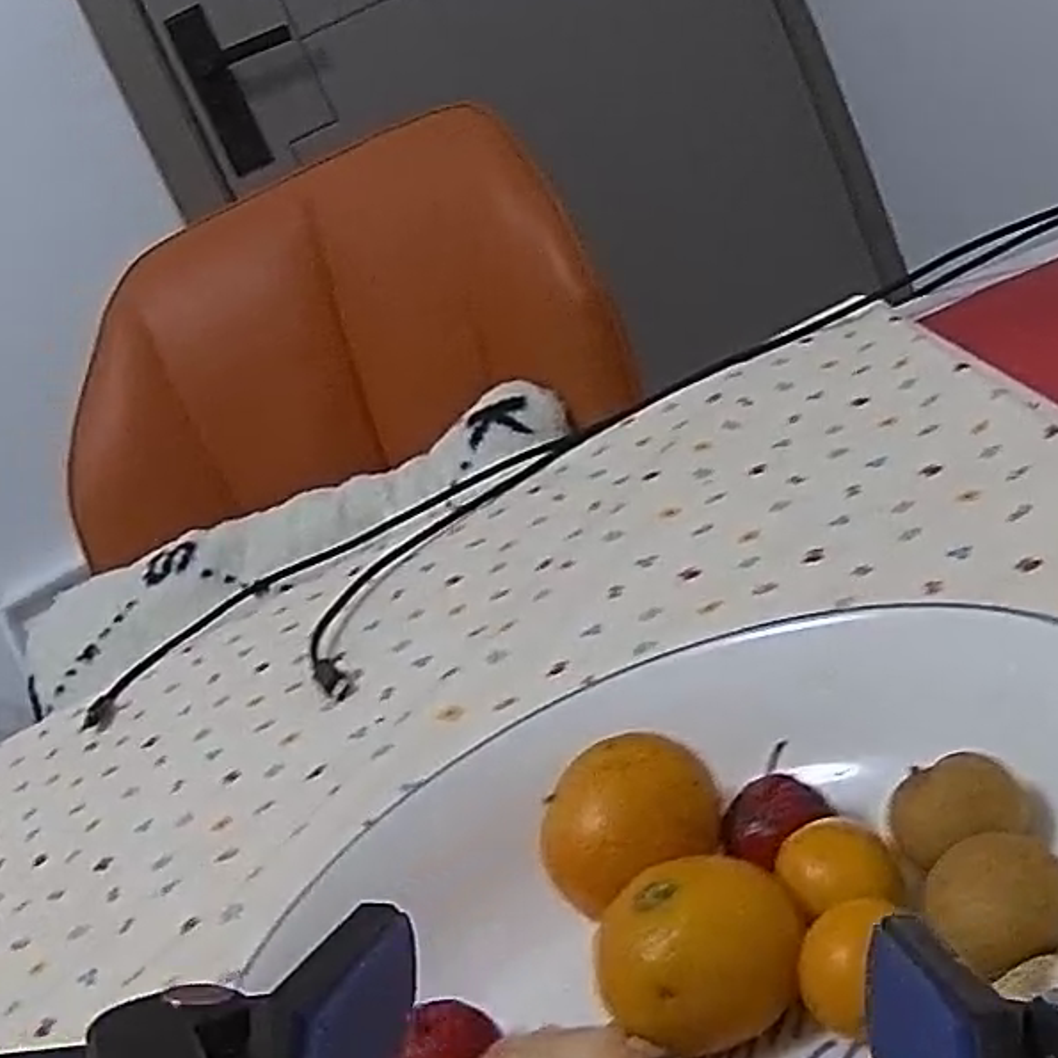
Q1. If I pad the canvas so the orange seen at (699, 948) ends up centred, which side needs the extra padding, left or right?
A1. right

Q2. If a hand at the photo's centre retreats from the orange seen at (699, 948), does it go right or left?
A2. left

